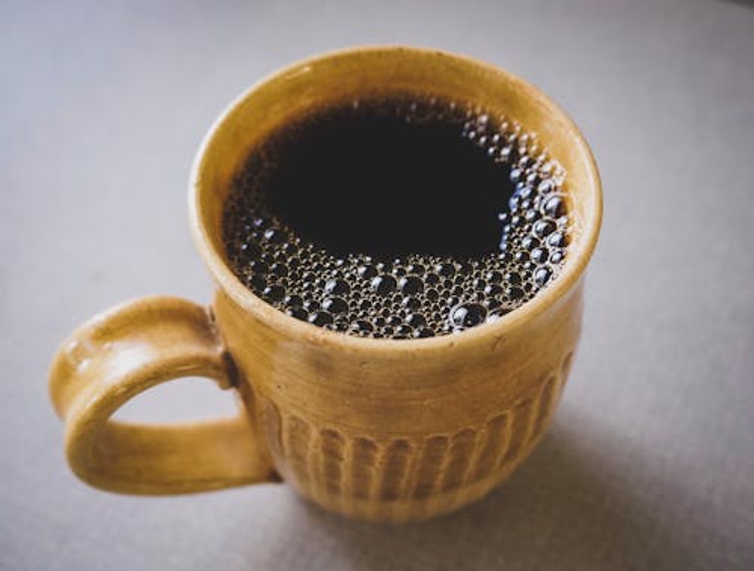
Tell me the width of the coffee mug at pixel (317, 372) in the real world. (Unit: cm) 12.7
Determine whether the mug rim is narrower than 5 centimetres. Nope.
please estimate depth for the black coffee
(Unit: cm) 28.7
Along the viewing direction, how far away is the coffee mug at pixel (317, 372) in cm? 24.1
